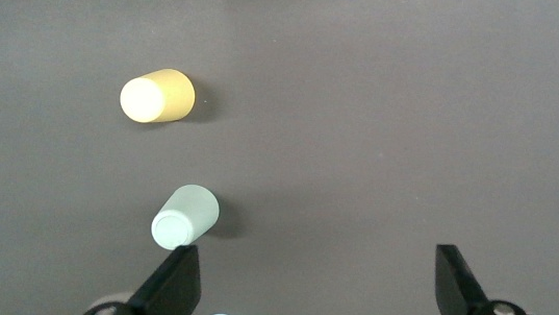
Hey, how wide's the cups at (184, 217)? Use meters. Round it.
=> 0.07 m
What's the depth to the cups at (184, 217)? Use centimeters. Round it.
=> 52 cm
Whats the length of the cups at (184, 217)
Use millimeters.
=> 105 mm
